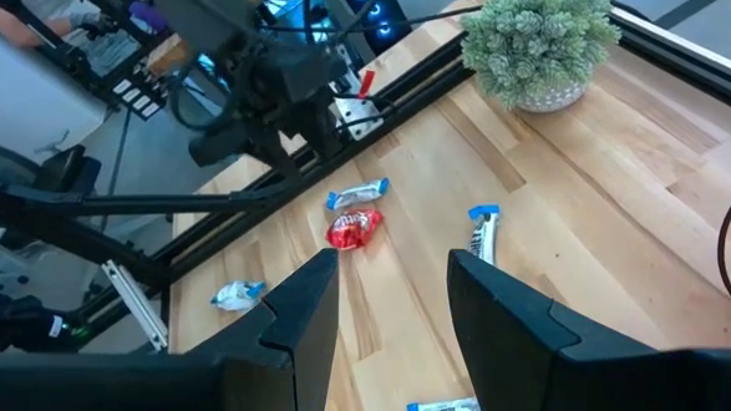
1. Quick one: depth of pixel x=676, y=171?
14.6 inches or so.
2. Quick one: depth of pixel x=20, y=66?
93.5 inches or so.
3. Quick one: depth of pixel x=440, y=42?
25.5 inches or so.
